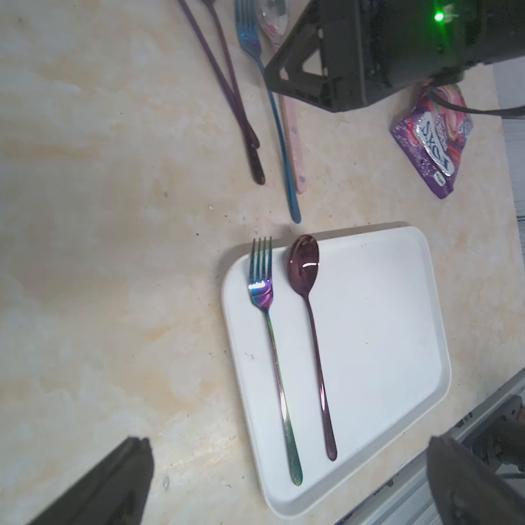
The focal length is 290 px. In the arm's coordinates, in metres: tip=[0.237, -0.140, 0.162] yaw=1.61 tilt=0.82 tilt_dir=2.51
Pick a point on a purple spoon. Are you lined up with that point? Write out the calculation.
Purple spoon: pixel (303, 263)
Going straight down, the gripper lands at: (168, 371)
Offset right in the picture ≈ 0.112 m
Offset up in the picture ≈ 0.081 m
Picture right, in the arm's axes = (cos(yaw), sin(yaw)) = (cos(1.61), sin(1.61)) = (-0.039, 0.999)
Picture up, in the arm's axes = (-sin(yaw), cos(yaw)) = (-0.999, -0.039)
Move = offset right × picture right + offset up × picture up = 0.112 × (-0.039, 0.999) + 0.081 × (-0.999, -0.039) = (-0.085, 0.109) m
Goal = tip + move = (0.237, -0.140) + (-0.085, 0.109) = (0.152, -0.031) m
Distance to move = √((-0.085)² + 0.109²) = 0.138 m
Lined up (within 0.02 m)? 0.138 ≥ 0.02, so no
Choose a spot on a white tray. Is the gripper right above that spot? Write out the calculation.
White tray: pixel (373, 294)
Going straight down, the gripper lands at: (168, 371)
Offset right in the picture ≈ 0.228 m
Offset up in the picture ≈ 0.059 m
Picture right, in the arm's axes = (cos(yaw), sin(yaw)) = (cos(1.61), sin(1.61)) = (-0.039, 0.999)
Picture up, in the arm's axes = (-sin(yaw), cos(yaw)) = (-0.999, -0.039)
Move = offset right × picture right + offset up × picture up = 0.228 × (-0.039, 0.999) + 0.059 × (-0.999, -0.039) = (-0.068, 0.225) m
Goal = tip + move = (0.237, -0.140) + (-0.068, 0.225) = (0.169, 0.085) m
Distance to move = √((-0.068)² + 0.225²) = 0.235 m
Lined up (within 0.02 m)? 0.235 ≥ 0.02, so no
